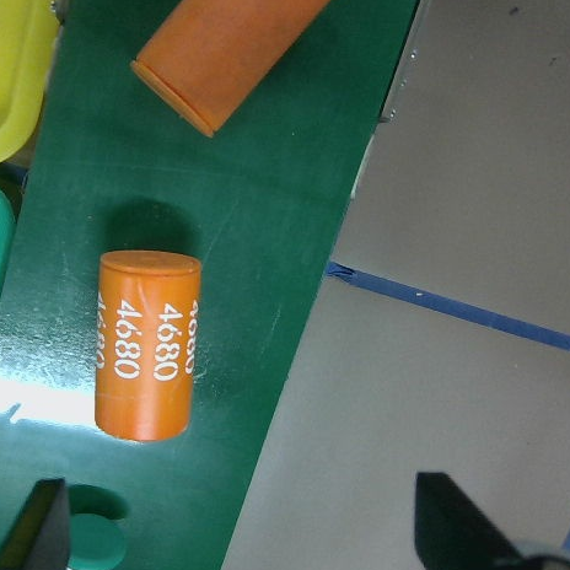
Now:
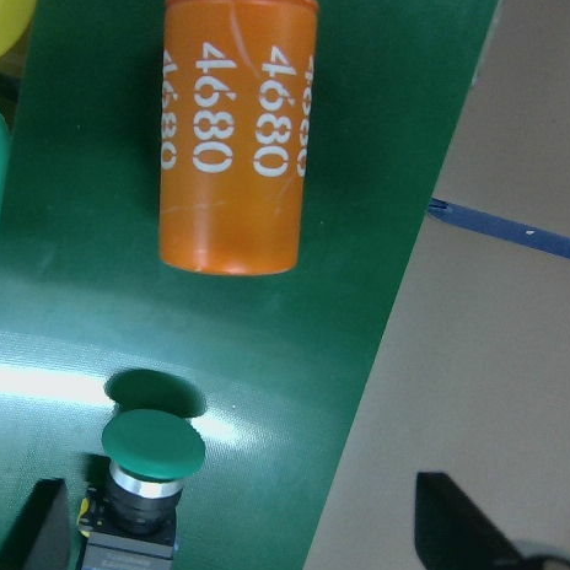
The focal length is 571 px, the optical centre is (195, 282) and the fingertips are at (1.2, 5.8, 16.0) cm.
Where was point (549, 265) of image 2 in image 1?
[435, 320]
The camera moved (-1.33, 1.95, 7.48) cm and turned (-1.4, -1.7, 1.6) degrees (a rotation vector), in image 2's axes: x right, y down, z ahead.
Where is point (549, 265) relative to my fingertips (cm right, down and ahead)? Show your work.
Match in image 1: (435, 320)
Lens distortion: small
With the camera's turn undone = (435, 320) rotated by (1.4, 1.7, -1.6) degrees = (456, 299)
Disparity in x = 456 - 549 = -93 px
Pixels from centre = 456 - 195 = 261 px
Depth = (focal length × move right - pixels from centre × move ahead) / disparity = (571 × (-1.33) - 261 × 7.48) / (-93) = (-759.43 - 1952.28) / (-93) = -2711.71 / (-93) = 29.2 cm
Right of the camera = (x - centre x) × depth / focal length = (549 - 195) × 29.2 / 571 = 18.1 cm
Down from the camera = (y - centre y) × depth / focal length = (265 - 282) × 29.2 / 571 = -0.9 cm
From the fingertips = (right, down, depth) - fingertips = (18.1, -0.9, 29.2) - (1.2, 5.8, 16.0) = (16.9, -6.7, 13.2) cm
Between the fingers? no
